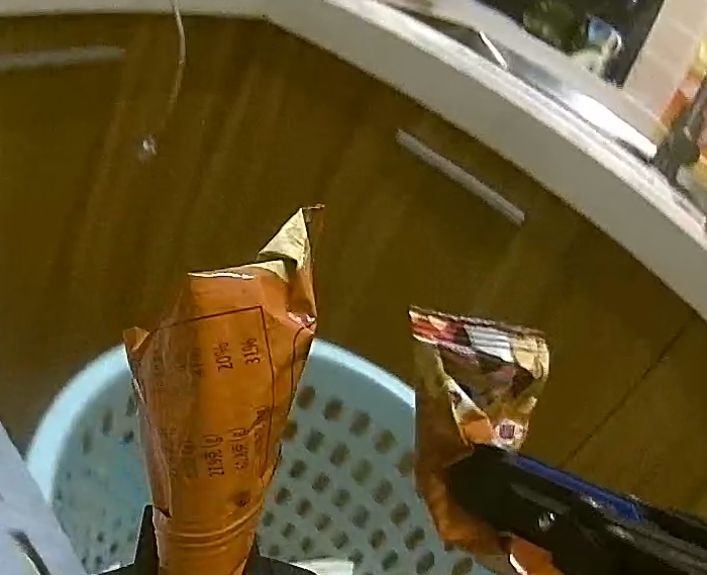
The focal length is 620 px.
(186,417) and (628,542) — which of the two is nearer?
(186,417)

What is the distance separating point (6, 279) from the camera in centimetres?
53.6

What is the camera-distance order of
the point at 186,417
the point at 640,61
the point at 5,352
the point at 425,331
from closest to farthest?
the point at 186,417 < the point at 425,331 < the point at 5,352 < the point at 640,61

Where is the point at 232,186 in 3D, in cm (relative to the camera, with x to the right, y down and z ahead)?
(-13.7, -11.9, 71.2)

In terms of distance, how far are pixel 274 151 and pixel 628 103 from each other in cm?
65.7

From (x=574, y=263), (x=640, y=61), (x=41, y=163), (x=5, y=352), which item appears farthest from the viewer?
(x=640, y=61)

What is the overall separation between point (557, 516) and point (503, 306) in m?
0.45

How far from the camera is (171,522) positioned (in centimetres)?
7.8

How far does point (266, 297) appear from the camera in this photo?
0.247ft

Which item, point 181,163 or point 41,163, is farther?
point 181,163

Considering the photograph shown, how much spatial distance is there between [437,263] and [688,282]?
0.25 meters

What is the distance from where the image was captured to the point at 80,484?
306 millimetres

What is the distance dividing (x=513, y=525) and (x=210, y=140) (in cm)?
61.3

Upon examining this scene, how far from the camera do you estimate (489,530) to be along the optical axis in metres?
0.18

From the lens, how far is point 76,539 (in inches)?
12.93

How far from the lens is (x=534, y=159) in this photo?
1.713ft

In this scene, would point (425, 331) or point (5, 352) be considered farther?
point (5, 352)

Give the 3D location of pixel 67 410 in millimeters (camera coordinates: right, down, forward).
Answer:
(-137, 59, 273)

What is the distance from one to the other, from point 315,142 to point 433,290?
0.19 metres

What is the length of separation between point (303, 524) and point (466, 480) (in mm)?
295

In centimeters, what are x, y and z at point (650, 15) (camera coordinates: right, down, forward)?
(54.0, -47.4, 92.3)

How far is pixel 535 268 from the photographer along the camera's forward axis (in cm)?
56.1

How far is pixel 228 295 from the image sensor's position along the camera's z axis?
2.86 inches
